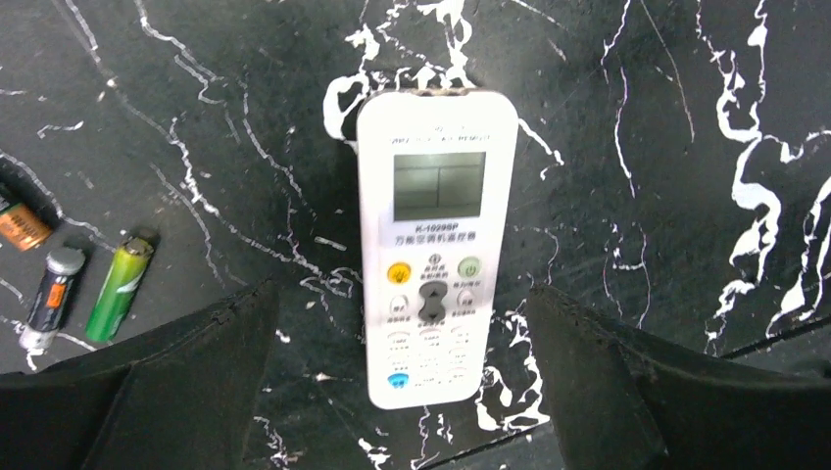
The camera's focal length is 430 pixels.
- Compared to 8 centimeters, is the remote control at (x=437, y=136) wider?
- No.
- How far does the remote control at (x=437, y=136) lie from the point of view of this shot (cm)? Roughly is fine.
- Approximately 13 centimeters.
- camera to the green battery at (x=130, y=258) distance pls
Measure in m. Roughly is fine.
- Approximately 0.14 meters.
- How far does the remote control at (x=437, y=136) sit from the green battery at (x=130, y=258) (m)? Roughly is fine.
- Approximately 0.11 meters.
